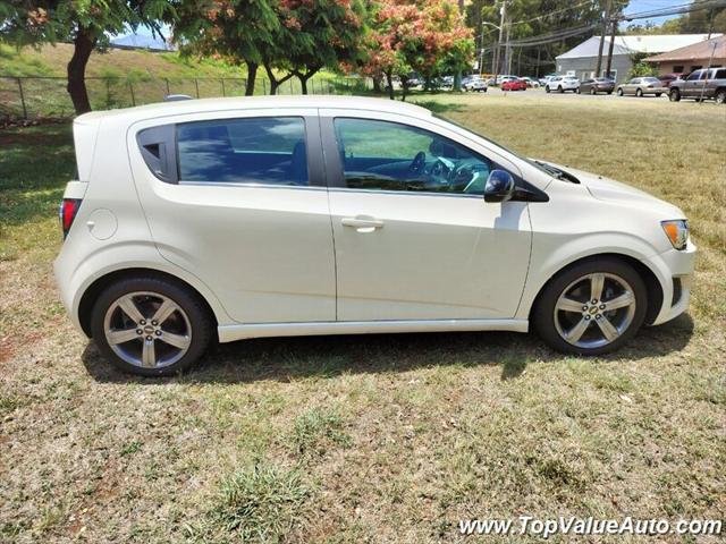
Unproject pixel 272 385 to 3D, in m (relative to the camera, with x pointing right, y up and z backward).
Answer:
(-0.56, -0.71, -3.19)

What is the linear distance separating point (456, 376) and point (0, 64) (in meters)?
25.5

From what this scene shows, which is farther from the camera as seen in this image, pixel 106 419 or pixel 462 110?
pixel 462 110

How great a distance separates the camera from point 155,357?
3.25 metres

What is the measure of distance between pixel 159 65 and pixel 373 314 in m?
32.0

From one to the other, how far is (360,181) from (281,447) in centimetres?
155

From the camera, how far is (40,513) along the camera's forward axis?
2293 mm

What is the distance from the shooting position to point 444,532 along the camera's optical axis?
2199 mm

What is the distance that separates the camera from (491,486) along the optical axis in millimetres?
2412

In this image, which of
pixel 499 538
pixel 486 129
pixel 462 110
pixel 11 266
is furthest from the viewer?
pixel 462 110

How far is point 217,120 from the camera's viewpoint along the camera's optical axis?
3055 mm

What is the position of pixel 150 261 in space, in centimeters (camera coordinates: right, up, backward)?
(-123, 6, -297)

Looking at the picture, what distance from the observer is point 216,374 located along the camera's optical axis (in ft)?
10.8

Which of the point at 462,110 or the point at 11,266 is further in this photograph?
the point at 462,110

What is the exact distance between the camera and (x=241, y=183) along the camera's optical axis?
3008mm

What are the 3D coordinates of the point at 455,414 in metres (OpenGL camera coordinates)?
(0.52, -0.80, -2.91)

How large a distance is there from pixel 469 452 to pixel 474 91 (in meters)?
51.5

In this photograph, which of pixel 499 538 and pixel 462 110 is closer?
pixel 499 538

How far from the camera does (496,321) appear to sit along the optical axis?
3287 mm

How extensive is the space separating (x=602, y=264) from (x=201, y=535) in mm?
2670

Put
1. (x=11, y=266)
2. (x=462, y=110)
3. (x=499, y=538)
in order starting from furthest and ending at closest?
(x=462, y=110)
(x=11, y=266)
(x=499, y=538)

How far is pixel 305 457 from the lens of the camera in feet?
8.58

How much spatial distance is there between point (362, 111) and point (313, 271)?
1.01m
